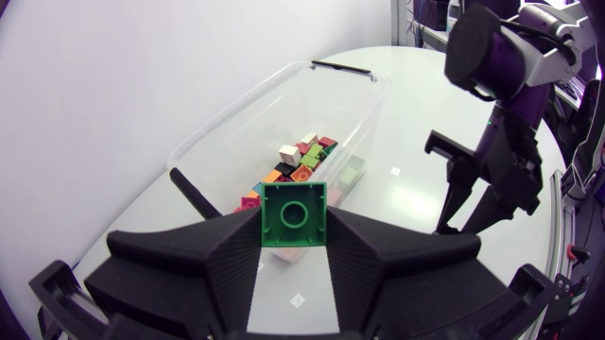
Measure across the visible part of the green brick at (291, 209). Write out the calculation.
Physical size ≈ 3.2 cm
Edge pixels: (291, 182), (291, 246)
Size in the image = 246 - 182 = 64 px
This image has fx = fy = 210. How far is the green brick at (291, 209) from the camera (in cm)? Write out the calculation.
Depth = focal length * physical size / size in the image = 210 * 3.2 / 64 = 10.5 cm
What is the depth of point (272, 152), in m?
0.38
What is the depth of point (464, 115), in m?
0.43
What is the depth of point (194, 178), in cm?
27.3
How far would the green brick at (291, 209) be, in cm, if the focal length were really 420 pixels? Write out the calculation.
Depth = focal length * physical size / size in the image = 420 * 3.2 / 64 = 21.0 cm
